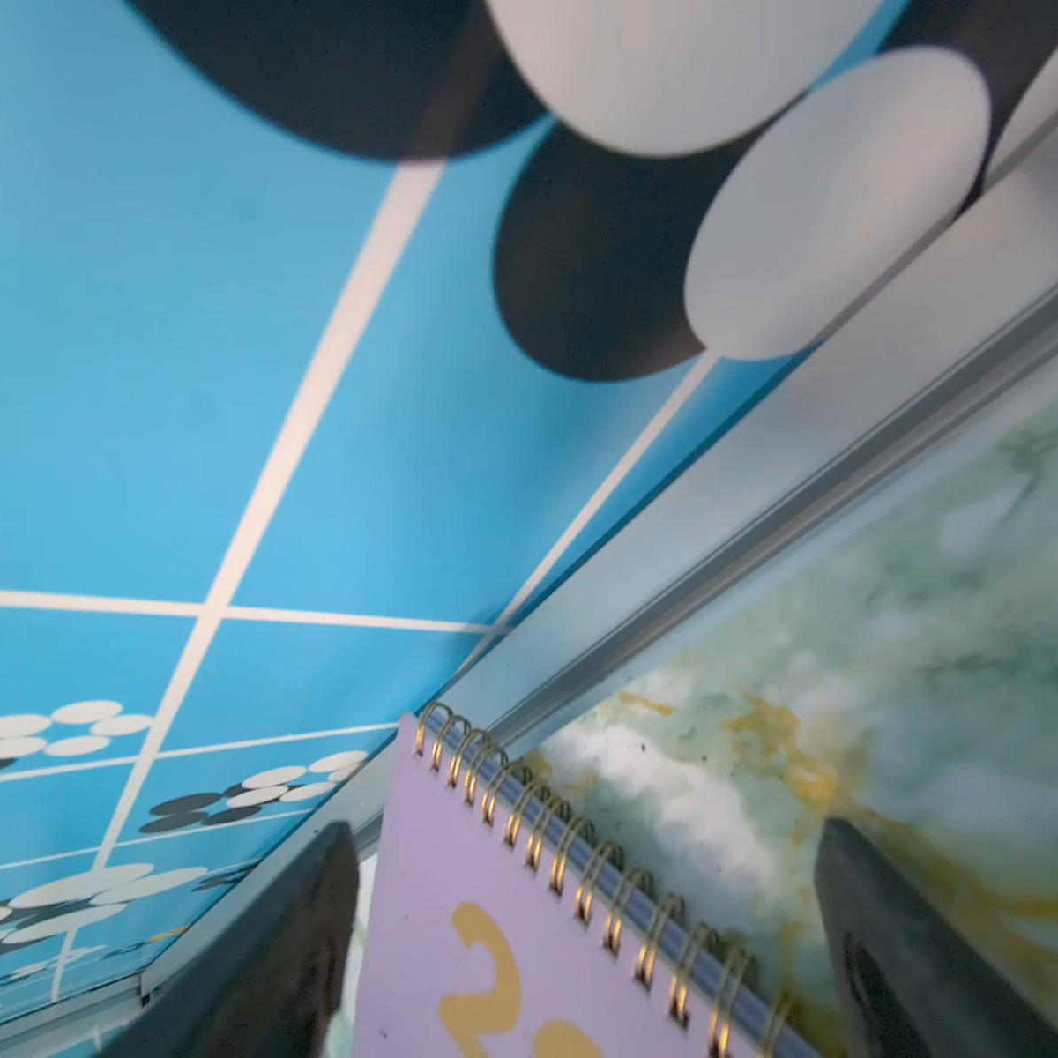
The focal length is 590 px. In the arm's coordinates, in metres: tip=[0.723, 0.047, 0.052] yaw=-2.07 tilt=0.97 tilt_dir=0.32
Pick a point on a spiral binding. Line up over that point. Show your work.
Spiral binding: at (470, 765)
Going straight down, the gripper lands at: (688, 811)
Error right in the image ≈ -0.057 m
Error up in the image ≈ 0.000 m
Image right, in the arm's axes = (cos(yaw), sin(yaw)) = (cos(-2.07), sin(-2.07)) = (-0.479, -0.878)
Image up, in the arm's axes = (-sin(yaw), cos(yaw)) = (0.878, -0.479)
Move = error right × image right + error up × image up = -0.057 × (-0.479, -0.878) + 0.000 × (0.878, -0.479) = (0.027, 0.050) m
Goal = tip + move = (0.723, 0.047) + (0.027, 0.050) = (0.750, 0.097) m
Distance to move = √(0.027² + 0.050²) = 0.057 m
Lined up before moving (within 0.02 m)? 0.057 ≥ 0.02, so no
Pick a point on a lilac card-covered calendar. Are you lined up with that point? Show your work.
Lilac card-covered calendar: at (511, 964)
Going straight down, the gripper lands at: (688, 811)
Error right in the image ≈ -0.041 m
Error up in the image ≈ -0.037 m
Image right, in the arm's axes = (cos(yaw), sin(yaw)) = (cos(-2.07), sin(-2.07)) = (-0.479, -0.878)
Image up, in the arm's axes = (-sin(yaw), cos(yaw)) = (0.878, -0.479)
Move = error right × image right + error up × image up = -0.041 × (-0.479, -0.878) + (-0.037) × (0.878, -0.479) = (-0.013, 0.054) m
Goal = tip + move = (0.723, 0.047) + (-0.013, 0.054) = (0.710, 0.101) m
Distance to move = √((-0.013)² + 0.054²) = 0.056 m
Lined up (within 0.02 m)? 0.056 ≥ 0.02, so no
